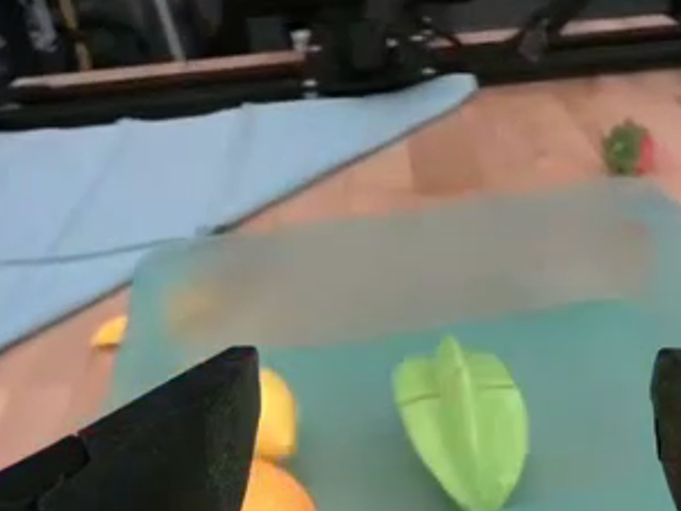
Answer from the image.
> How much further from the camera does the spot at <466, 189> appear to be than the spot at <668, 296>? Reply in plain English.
Around 6.4 in deeper.
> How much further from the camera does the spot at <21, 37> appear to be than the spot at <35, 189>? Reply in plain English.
Around 65.6 in deeper.
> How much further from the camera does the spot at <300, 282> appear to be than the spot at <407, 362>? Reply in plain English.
Around 2.4 in deeper.
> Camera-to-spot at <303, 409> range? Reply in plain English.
Depth: 13.5 in.
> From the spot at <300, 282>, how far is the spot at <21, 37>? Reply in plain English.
About 86.4 in, straight-line.
